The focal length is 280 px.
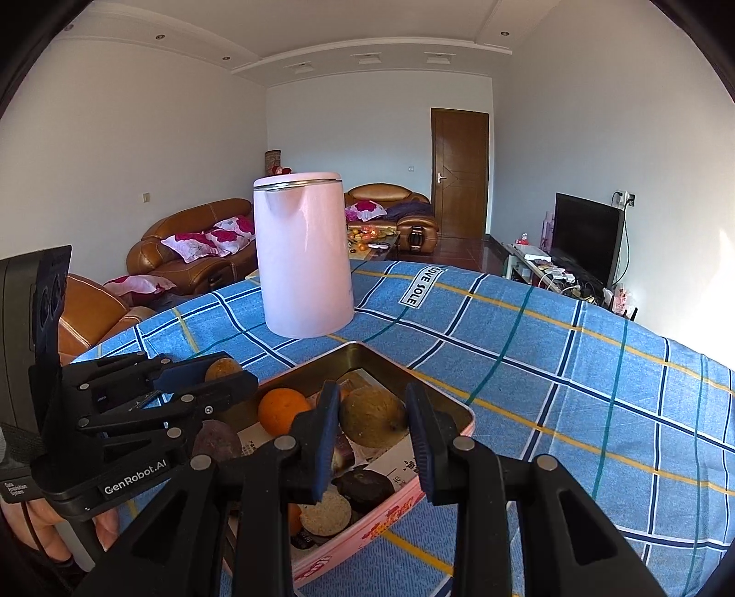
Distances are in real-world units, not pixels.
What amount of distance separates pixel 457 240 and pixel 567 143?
98.72 inches

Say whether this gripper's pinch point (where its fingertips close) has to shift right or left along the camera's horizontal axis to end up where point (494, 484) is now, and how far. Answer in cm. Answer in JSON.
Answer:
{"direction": "right", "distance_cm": 3.2}

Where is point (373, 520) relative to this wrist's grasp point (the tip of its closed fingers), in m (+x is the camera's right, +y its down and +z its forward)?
(0.000, 0.080, 0.001)

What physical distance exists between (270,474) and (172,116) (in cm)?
353.4

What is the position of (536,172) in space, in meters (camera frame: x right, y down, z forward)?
(1.629, -1.408, 2.159)

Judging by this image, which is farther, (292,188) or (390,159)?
(390,159)

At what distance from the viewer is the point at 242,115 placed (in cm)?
294.1

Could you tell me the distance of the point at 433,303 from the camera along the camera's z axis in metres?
0.397

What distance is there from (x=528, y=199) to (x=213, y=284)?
3.040 metres

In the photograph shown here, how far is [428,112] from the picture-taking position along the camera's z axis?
10.707 feet

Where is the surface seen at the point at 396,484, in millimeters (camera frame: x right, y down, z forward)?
(19, 126, 185)

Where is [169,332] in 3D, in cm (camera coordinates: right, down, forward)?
(-30.1, 2.4, 34.4)

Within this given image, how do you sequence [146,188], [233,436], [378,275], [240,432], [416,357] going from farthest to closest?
[146,188] > [378,275] > [416,357] > [240,432] > [233,436]

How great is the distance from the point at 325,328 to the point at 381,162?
400.0cm

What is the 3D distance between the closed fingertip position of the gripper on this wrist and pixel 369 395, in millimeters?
18

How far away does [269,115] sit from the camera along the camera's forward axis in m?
3.444

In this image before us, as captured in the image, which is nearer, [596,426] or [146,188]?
[596,426]

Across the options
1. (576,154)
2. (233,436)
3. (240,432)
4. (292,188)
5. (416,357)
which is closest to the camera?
(233,436)

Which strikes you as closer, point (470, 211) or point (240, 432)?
point (240, 432)

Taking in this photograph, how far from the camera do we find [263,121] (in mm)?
3419

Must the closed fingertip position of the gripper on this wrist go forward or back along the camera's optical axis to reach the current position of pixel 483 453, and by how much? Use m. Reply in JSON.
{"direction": "back", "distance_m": 0.057}

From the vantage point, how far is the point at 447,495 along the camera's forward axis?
0.215 ft

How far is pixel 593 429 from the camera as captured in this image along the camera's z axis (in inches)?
7.94

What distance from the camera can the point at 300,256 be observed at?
0.334m

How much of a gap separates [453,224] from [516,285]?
4062 millimetres

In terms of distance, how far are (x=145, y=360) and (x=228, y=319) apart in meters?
0.263

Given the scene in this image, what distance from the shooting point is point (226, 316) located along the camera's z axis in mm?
404
